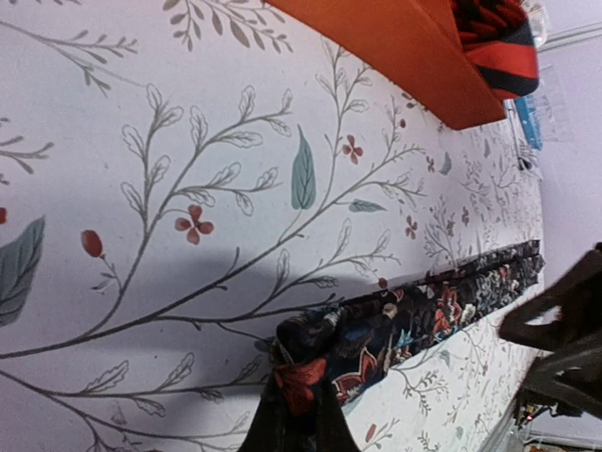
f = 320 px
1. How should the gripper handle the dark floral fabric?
Pinch it gently and move it slowly so that it doesn't bunch up or come unfolded.
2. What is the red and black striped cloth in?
It is in the orange open container.
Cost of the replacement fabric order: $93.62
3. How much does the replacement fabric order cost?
$93.62
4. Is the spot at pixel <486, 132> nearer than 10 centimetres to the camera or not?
no
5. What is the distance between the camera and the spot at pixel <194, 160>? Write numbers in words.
ten centimetres
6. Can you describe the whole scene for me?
A pale surface printed with grey branches, leaves and small red flowers fills most of the view. A long folded piece of dark patterned fabric lies across it by the gripper's jaws, and an orange container holding striped cloth is at the top. Black mechanical parts show at the right edge, with some blurry items in the background.
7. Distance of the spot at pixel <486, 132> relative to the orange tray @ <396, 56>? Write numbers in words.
twenty-three centimetres
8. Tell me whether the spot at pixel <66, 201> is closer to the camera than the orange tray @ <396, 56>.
yes
